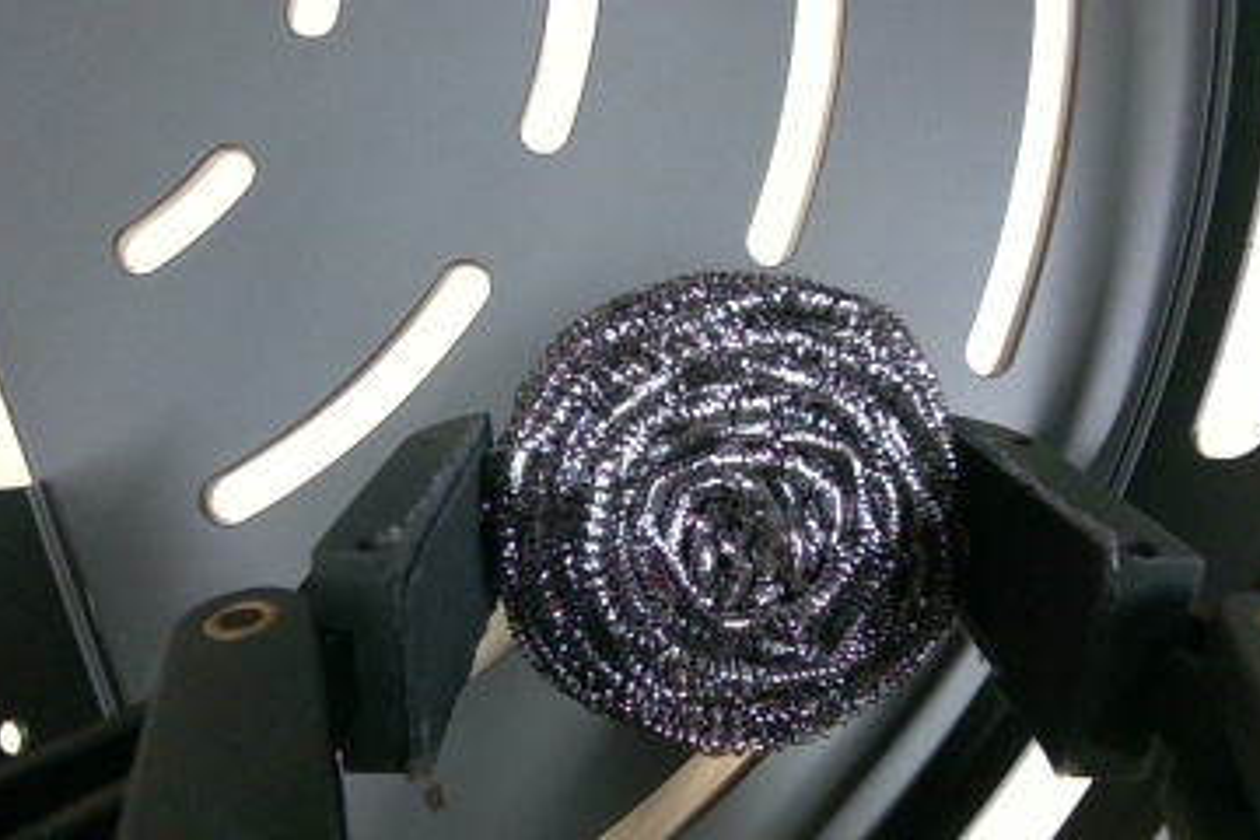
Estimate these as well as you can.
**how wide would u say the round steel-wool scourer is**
4.6 cm.

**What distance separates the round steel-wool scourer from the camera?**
7.1 cm.

